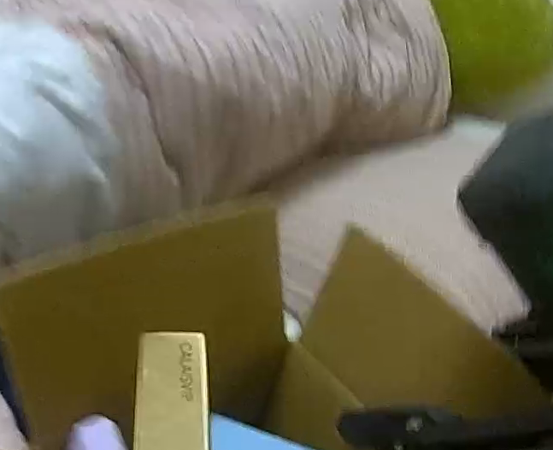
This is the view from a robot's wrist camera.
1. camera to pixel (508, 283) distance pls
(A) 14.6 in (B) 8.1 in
(A) 14.6 in
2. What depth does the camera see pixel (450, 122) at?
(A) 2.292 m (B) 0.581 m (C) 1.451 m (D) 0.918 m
(B) 0.581 m
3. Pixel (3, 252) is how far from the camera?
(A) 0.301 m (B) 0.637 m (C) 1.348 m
(A) 0.301 m
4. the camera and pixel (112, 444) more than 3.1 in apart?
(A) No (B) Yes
(B) Yes
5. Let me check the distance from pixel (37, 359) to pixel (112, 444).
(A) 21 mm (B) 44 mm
(B) 44 mm
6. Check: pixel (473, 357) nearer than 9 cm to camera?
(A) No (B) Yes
(A) No
